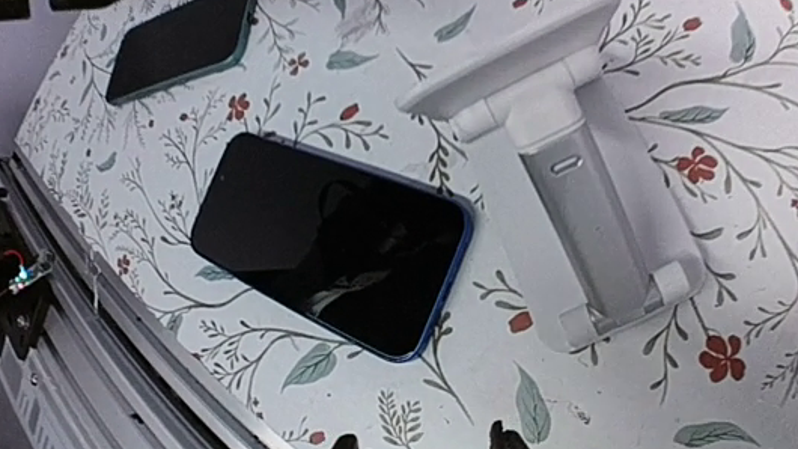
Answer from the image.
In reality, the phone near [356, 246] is 7 centimeters wide.
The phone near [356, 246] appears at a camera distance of 22 centimeters.
